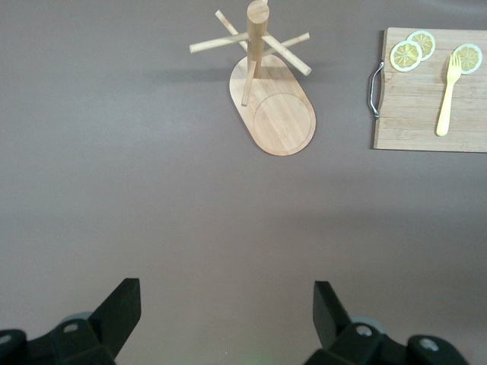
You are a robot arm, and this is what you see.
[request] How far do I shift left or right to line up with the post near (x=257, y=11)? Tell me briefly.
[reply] Probably 2.3 cm to the right.
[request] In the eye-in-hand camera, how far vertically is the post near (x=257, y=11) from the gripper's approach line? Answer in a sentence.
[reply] Nudge it 23.6 cm up.
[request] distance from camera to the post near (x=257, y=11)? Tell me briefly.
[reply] Looks like 31.7 cm.
